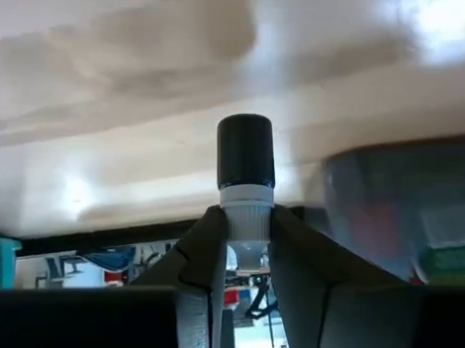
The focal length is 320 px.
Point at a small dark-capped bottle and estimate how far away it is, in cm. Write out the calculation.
Position in the image: (244, 169)
Edge pixels: (246, 114), (246, 269)
Apparent size = 269 - 114 = 155 px
True size ~ 4.9 cm
Distance = focal length * true size / apparent size = 320 * 4.9 / 155 = 10.1 cm
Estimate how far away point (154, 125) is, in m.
0.144
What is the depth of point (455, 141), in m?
0.184
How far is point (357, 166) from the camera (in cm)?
18.6
